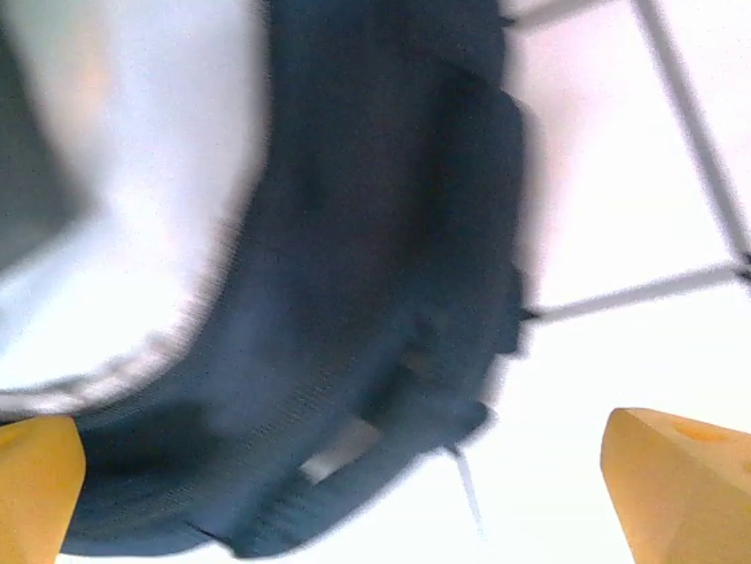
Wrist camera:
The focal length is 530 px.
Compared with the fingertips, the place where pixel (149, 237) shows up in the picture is higher.
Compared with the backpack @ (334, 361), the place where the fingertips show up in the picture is lower.
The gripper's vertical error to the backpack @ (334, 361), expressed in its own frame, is 0.028 m down.
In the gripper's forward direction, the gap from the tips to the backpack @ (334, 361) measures 0.057 m.
